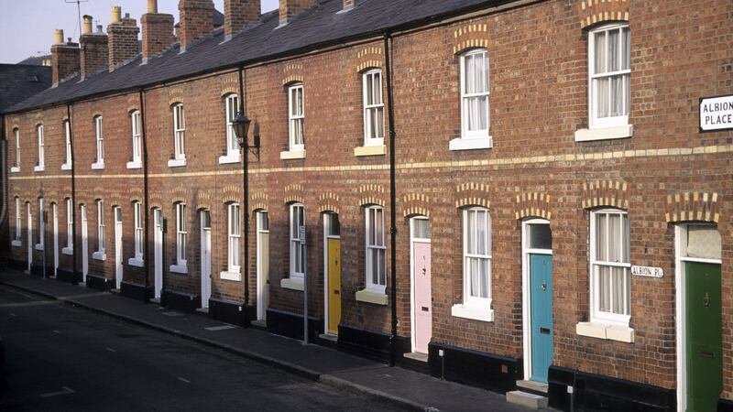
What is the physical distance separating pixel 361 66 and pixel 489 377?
7161mm

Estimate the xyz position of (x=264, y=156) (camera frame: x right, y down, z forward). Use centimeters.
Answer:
(-250, -122, 2498)

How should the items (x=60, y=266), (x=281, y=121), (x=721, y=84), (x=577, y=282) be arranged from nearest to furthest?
(x=721, y=84)
(x=577, y=282)
(x=281, y=121)
(x=60, y=266)

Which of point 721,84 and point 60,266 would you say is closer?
point 721,84

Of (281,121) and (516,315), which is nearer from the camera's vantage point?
(516,315)

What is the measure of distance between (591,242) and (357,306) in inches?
280

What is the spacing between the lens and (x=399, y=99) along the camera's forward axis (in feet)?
64.8

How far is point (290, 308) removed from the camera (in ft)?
78.7

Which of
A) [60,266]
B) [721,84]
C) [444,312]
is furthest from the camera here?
[60,266]

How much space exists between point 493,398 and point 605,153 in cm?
455

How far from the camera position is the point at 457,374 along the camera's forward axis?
713 inches

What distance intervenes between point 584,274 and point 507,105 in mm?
3232

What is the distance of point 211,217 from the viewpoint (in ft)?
91.2

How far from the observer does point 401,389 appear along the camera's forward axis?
17484 millimetres

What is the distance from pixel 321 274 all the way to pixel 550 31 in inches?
354

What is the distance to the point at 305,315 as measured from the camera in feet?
74.4

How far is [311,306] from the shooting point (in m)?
23.1

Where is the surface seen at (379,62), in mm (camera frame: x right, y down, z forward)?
(265, -2862, 20375)

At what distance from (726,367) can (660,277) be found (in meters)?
1.56

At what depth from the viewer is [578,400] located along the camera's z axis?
1535cm

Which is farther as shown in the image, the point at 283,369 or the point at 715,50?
the point at 283,369

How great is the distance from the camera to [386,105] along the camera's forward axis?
20.3 m

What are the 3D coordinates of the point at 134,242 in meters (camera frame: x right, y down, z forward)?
(-7.51, 1.17, 33.03)
